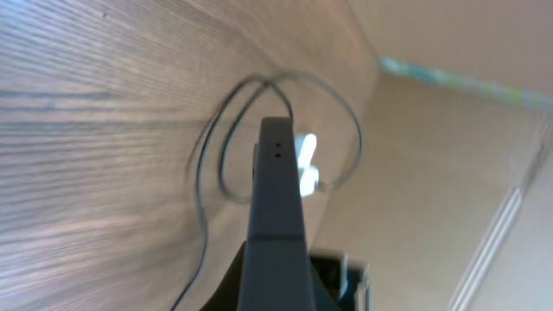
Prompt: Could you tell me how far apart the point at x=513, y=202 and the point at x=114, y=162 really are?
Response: 86.5 centimetres

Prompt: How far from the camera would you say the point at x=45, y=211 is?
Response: 22.2 centimetres

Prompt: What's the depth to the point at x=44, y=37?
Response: 18.3 centimetres

